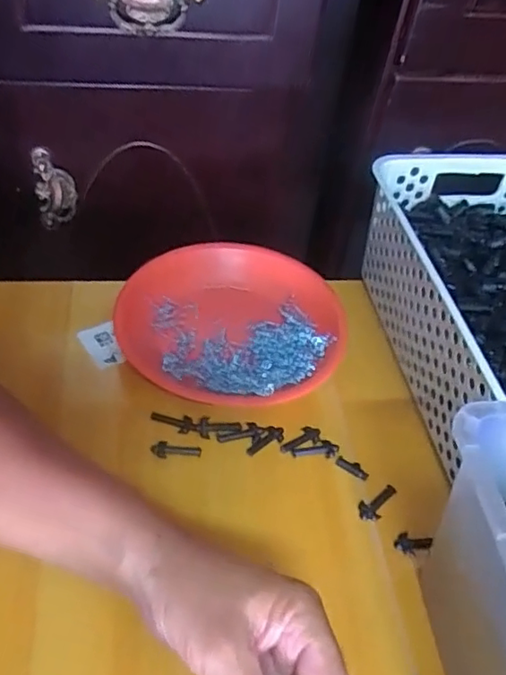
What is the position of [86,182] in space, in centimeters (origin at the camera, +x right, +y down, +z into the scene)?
(-16.9, -15.3, 58.6)

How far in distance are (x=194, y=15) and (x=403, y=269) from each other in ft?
0.88

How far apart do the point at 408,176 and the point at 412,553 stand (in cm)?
33.2

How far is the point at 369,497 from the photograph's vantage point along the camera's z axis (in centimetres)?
41.2

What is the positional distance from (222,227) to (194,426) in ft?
0.98

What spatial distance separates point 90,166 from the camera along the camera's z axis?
22.67 inches

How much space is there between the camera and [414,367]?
1.561ft

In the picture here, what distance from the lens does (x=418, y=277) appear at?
1.482 ft

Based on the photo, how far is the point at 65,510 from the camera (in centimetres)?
31.7

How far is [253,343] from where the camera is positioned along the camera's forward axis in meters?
0.50

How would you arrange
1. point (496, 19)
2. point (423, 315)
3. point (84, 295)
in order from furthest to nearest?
1. point (84, 295)
2. point (496, 19)
3. point (423, 315)

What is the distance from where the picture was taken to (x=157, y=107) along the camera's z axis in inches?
21.59

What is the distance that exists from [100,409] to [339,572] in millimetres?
380

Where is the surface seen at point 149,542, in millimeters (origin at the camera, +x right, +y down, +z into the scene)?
(-56, 112, 301)

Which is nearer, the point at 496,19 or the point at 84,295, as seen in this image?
the point at 496,19

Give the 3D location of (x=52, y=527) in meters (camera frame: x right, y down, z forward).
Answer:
(-0.115, 0.109, 0.317)

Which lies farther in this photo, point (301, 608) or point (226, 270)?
point (226, 270)

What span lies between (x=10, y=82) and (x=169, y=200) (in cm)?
17.8

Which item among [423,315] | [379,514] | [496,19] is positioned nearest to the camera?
[379,514]

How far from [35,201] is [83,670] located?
1.482 feet

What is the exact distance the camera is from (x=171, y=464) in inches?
16.33

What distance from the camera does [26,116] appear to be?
1.759 ft

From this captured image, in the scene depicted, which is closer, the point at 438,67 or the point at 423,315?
the point at 423,315
